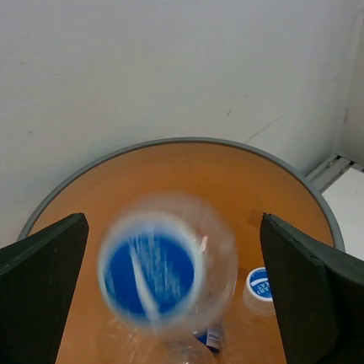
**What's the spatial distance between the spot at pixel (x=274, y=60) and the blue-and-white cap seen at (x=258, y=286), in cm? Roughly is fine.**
33 cm

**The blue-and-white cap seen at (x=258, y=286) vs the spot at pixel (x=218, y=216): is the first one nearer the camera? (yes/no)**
Yes

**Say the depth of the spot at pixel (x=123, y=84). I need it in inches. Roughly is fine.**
12 in

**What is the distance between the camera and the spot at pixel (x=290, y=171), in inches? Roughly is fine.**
11 in

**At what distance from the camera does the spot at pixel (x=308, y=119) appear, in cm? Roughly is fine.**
59 cm

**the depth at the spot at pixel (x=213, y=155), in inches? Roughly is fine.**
13 in

